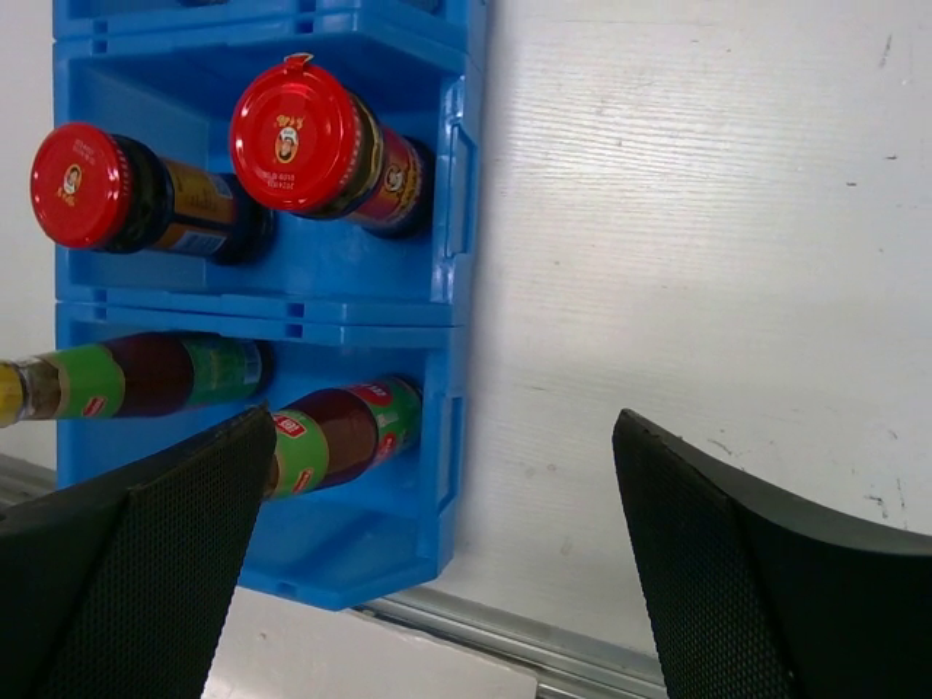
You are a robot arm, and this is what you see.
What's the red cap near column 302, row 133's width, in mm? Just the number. 64
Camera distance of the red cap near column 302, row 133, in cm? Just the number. 25.3
